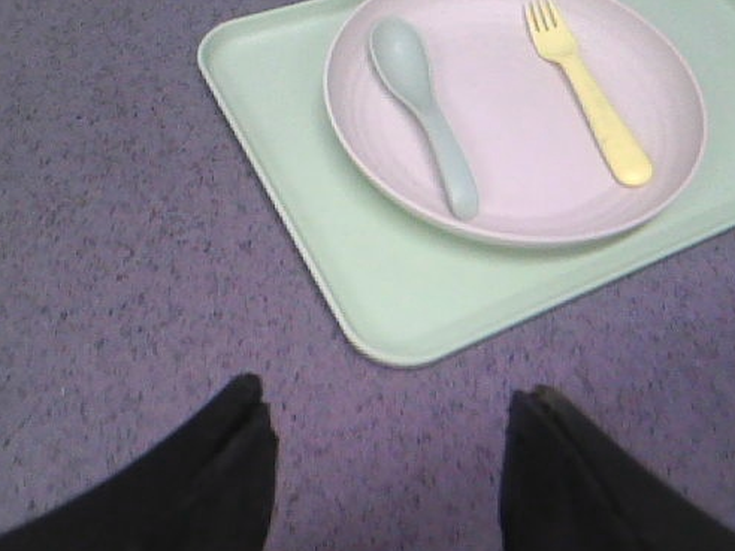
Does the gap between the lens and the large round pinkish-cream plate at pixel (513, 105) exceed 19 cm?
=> Yes.
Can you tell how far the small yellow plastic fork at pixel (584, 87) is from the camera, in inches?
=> 17.8 in from the camera.
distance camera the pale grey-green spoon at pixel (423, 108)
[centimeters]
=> I'd estimate 42.4 cm.
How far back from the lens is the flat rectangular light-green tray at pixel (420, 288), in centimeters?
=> Close to 37.9 cm.
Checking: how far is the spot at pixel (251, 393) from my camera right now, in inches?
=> About 4.2 in.
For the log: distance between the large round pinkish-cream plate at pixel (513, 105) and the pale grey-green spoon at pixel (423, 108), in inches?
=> Around 2.5 in.
